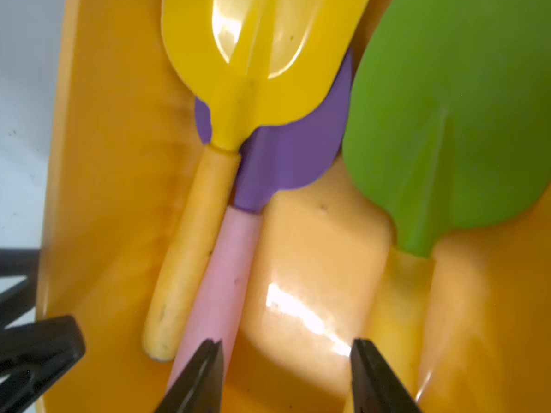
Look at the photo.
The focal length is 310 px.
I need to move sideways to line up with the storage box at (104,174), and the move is 7 centimeters to the left.
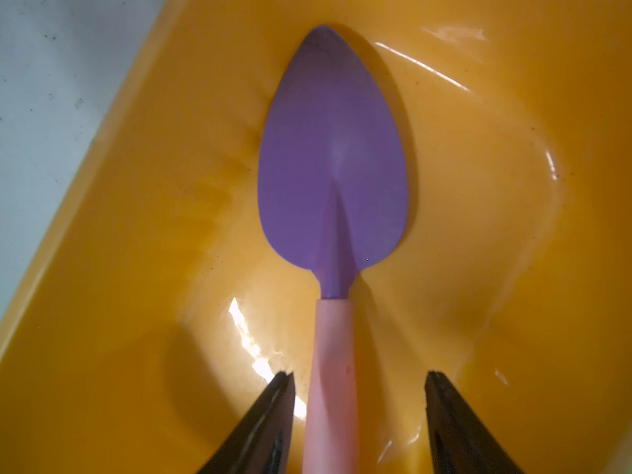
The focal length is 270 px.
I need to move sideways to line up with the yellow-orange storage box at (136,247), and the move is 8 centimeters to the left.
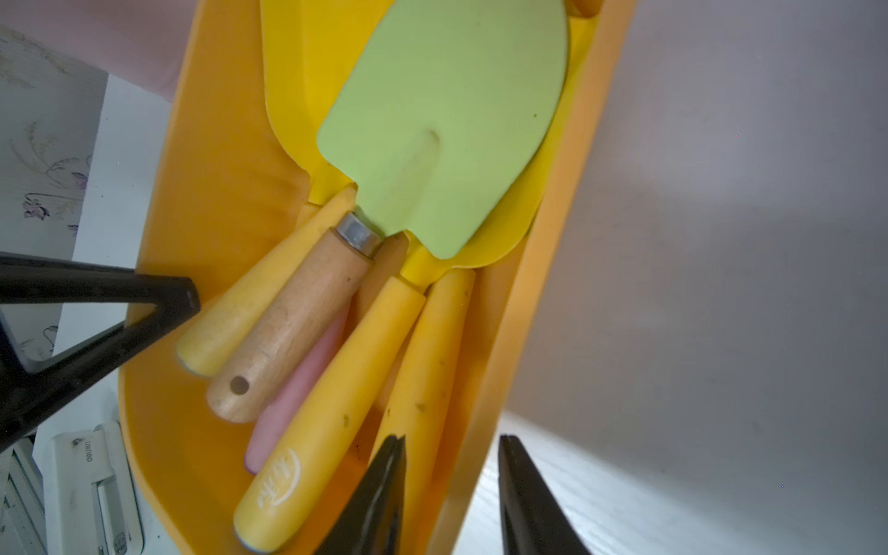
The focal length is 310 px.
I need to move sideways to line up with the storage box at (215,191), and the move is 11 centimeters to the left.
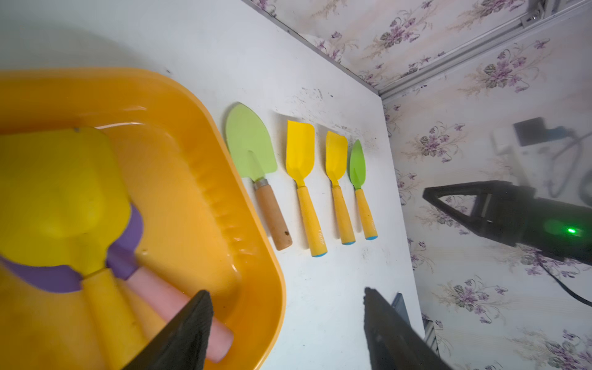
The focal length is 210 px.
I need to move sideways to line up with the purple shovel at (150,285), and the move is 12 centimeters to the left.
